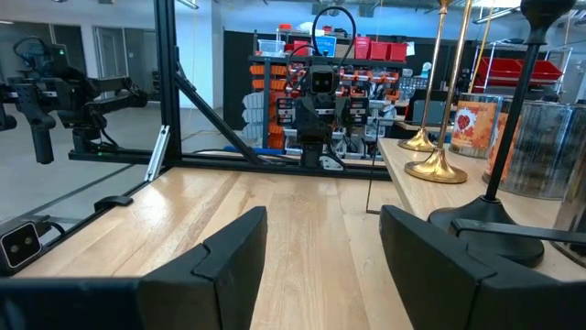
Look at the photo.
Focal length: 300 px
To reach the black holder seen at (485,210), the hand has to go right.
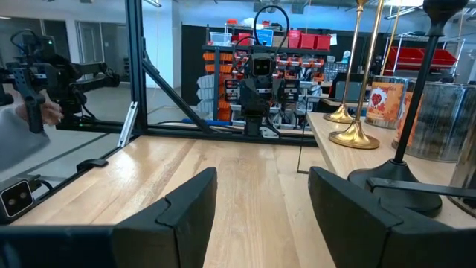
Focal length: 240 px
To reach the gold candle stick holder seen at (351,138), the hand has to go right.
